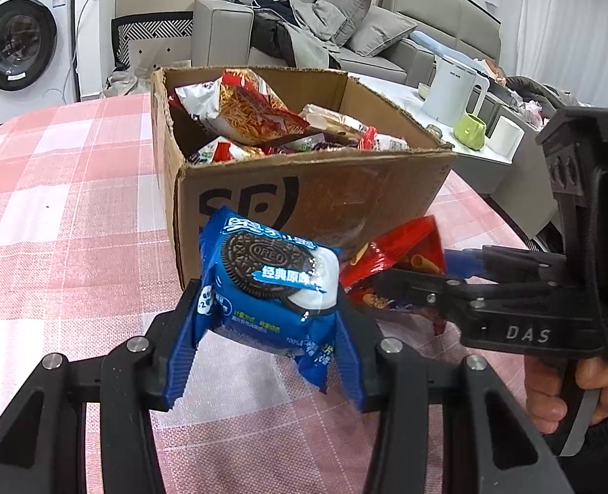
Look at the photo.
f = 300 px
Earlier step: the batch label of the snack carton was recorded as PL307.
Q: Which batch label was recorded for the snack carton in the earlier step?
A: The recorded batch label was PL307.
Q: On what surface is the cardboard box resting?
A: A checked pink and white tablecloth.
Q: From the camera's point of view, is the Oreo pack at (269, 294) or the spot at pixel (436, 391) farther away?
A: For the spot at pixel (436, 391) versus the Oreo pack at (269, 294), the deeper object is the Oreo pack at (269, 294).
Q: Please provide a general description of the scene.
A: A black gripper with blue pads holds a blue Oreo packet in front of an open cardboard box of packaged snacks. A second black gripper, held by a hand on the right, is at a red snack packet beside the box. Grey seating and a washing machine are visible in the background.
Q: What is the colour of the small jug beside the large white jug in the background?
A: The small jug is green.
Q: Which one is more distant from the lens: the spot at pixel (243, 289) or the cardboard box at (312, 192)?
A: Between the spot at pixel (243, 289) and the cardboard box at (312, 192), the one lying at greater depth is the cardboard box at (312, 192).
Q: Which one is closer up, the spot at pixel (100, 30) or the spot at pixel (261, 290)?
A: For the spot at pixel (100, 30) versus the spot at pixel (261, 290), closer to the camera is the spot at pixel (261, 290).
